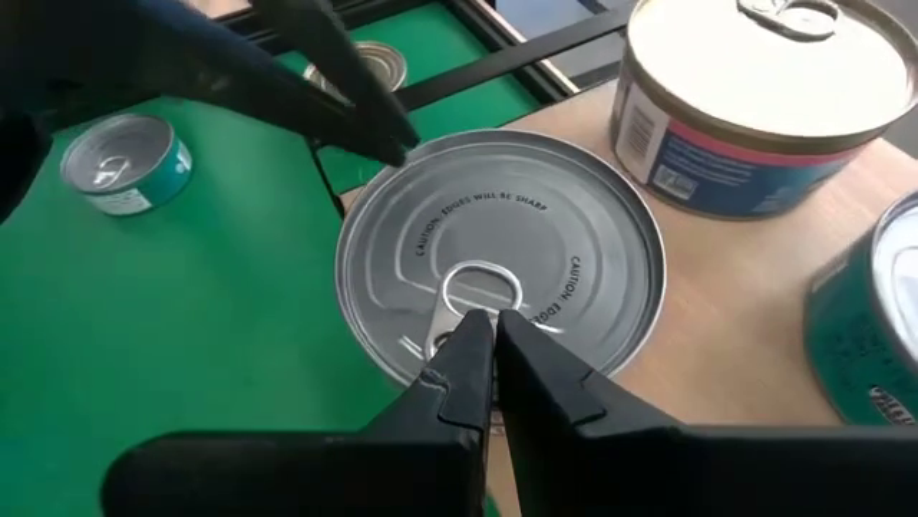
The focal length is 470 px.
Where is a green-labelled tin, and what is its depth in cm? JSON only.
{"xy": [125, 164], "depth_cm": 36.0}
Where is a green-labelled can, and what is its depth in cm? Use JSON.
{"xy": [862, 300], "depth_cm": 11.4}
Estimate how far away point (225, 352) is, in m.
0.305
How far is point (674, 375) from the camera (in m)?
0.134
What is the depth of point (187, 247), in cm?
35.1
